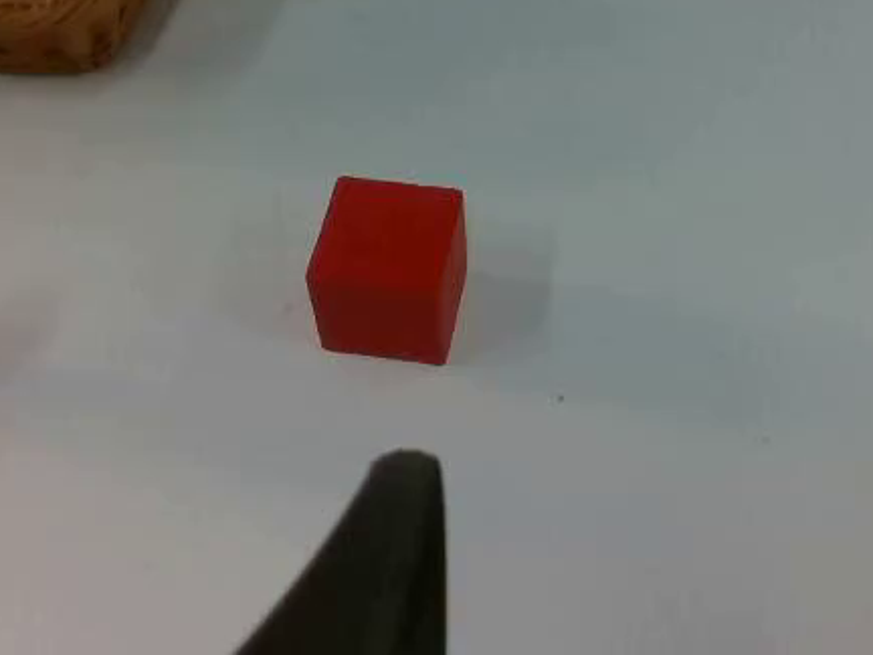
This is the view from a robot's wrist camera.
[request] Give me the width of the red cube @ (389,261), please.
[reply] 5.8 cm
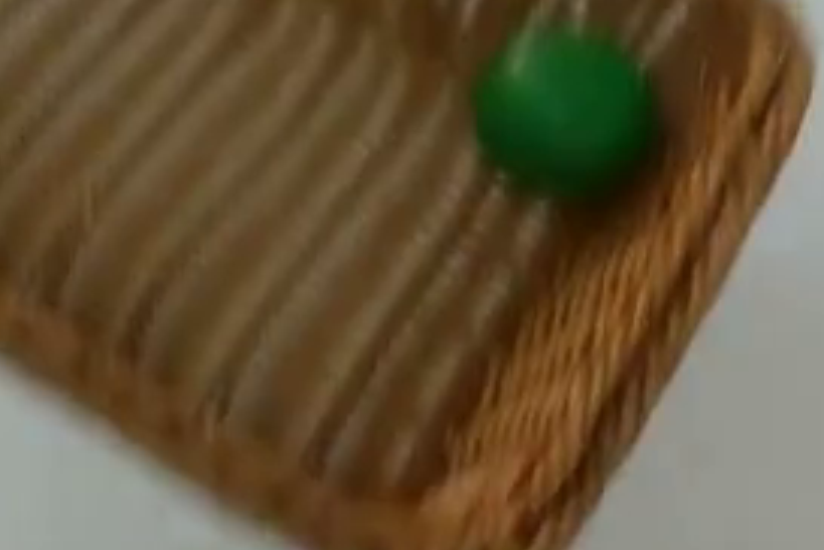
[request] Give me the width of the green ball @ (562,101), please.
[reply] 4.7 cm
